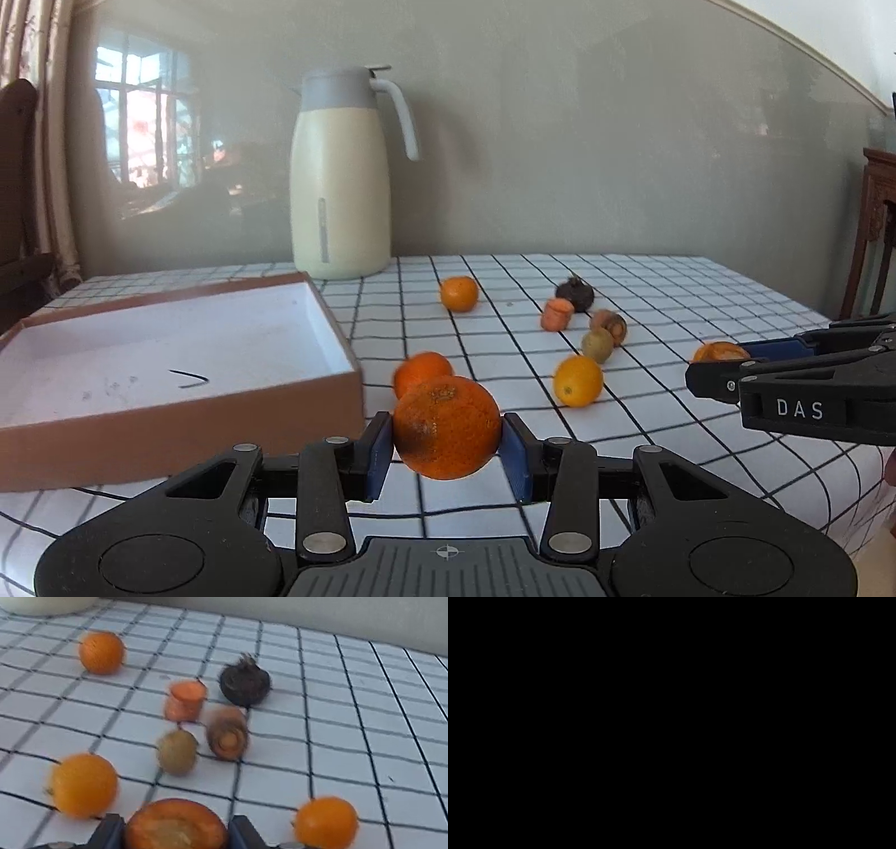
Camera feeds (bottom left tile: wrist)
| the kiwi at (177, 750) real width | 24 millimetres |
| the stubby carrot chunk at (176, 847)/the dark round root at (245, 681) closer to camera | the stubby carrot chunk |
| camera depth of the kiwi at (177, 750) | 280 millimetres |
